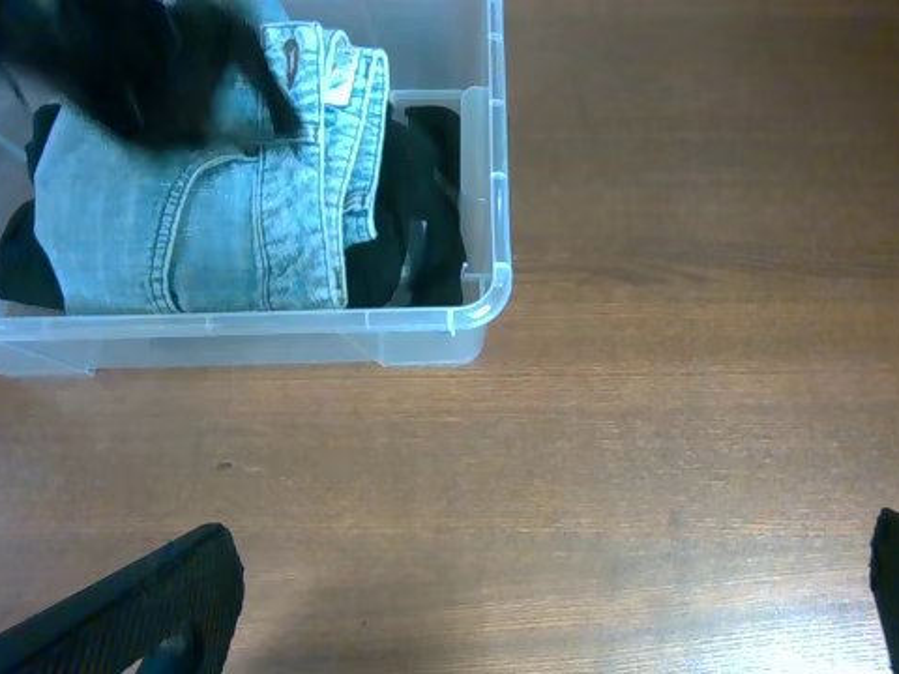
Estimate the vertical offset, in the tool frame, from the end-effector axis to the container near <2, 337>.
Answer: Down: 5.6 centimetres.
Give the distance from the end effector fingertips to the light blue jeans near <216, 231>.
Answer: 32.2 centimetres.
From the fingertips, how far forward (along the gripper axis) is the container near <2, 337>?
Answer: 20.1 centimetres.
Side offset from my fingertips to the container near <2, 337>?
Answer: Left: 26.5 centimetres.
